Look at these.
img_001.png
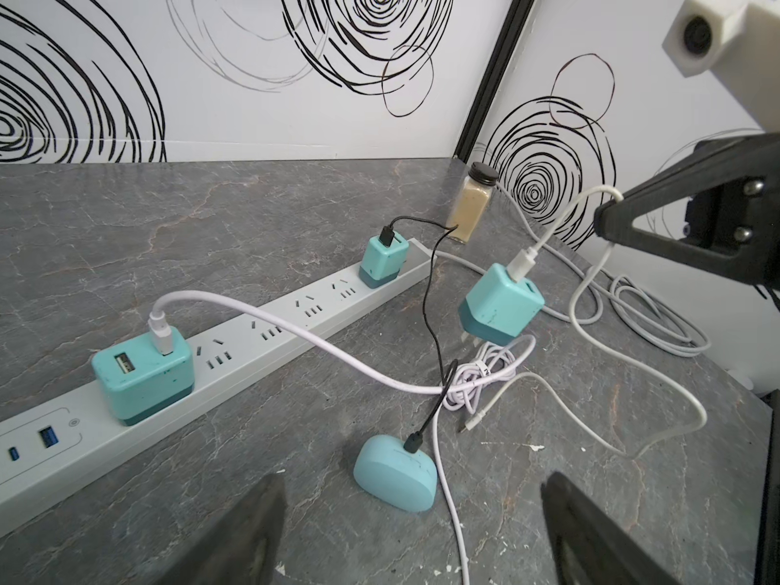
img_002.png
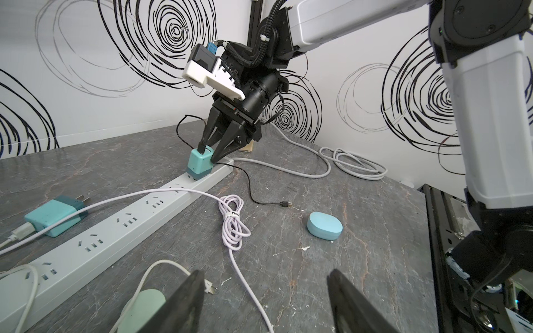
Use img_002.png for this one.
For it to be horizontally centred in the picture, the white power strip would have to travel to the right.
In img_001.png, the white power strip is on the left.
